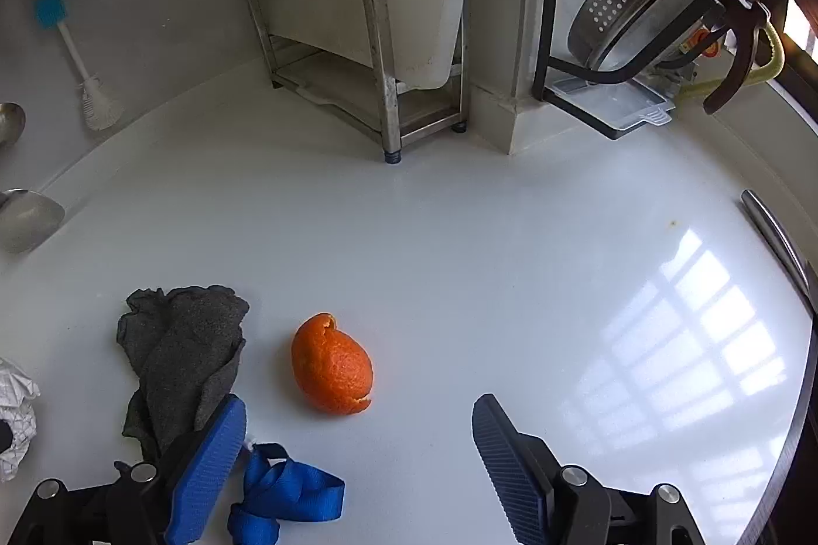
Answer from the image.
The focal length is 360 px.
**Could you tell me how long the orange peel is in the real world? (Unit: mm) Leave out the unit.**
48

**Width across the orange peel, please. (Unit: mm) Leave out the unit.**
34

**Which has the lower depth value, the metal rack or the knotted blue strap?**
knotted blue strap

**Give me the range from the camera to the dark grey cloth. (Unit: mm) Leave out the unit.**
165

